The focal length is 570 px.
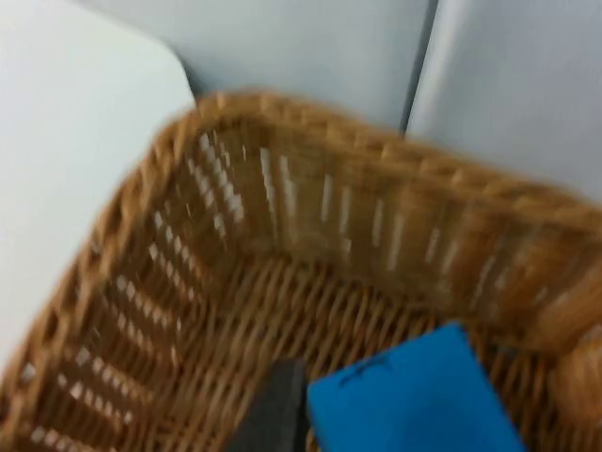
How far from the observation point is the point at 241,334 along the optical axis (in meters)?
0.224

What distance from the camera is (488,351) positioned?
0.223 meters

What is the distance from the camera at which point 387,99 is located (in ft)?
0.817

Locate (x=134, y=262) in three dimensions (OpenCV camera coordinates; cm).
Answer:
(-5.4, 0.7, 19.0)

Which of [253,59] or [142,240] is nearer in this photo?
[142,240]

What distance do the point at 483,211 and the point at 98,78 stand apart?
8.16 inches

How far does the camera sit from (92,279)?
17.8 centimetres

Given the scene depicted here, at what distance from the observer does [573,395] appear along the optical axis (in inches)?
8.13

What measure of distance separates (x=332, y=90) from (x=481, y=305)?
0.380 ft

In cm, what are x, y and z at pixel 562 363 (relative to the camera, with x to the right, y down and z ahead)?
(9.7, 4.5, 21.3)

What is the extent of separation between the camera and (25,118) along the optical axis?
0.938 ft

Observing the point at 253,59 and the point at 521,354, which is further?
the point at 253,59

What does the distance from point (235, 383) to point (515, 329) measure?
109 mm

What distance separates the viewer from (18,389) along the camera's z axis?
0.546 feet

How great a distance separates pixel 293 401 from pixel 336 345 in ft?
0.437

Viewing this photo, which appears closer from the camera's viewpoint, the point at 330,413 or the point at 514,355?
the point at 330,413

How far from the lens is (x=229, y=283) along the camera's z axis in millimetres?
233
